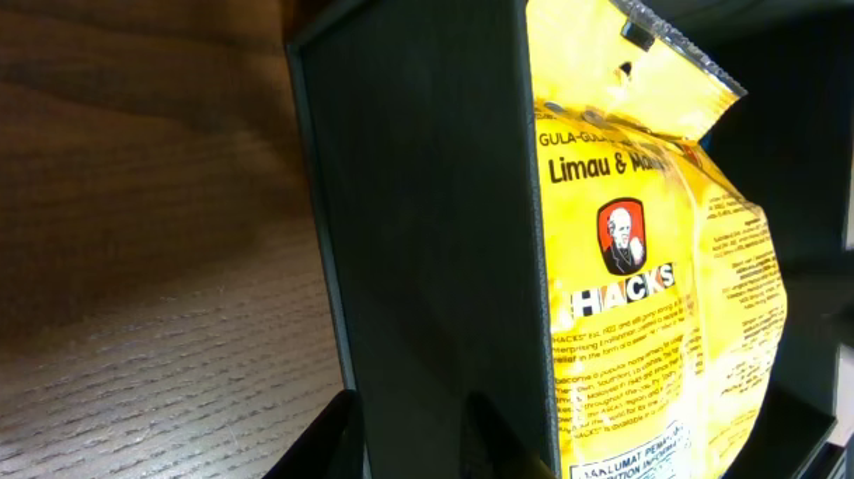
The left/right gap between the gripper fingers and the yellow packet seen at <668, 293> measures 6.8 cm to the right.
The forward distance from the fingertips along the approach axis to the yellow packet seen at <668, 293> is 3.0 cm.
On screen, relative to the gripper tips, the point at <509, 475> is lower.
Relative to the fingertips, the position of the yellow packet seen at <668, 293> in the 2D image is higher.
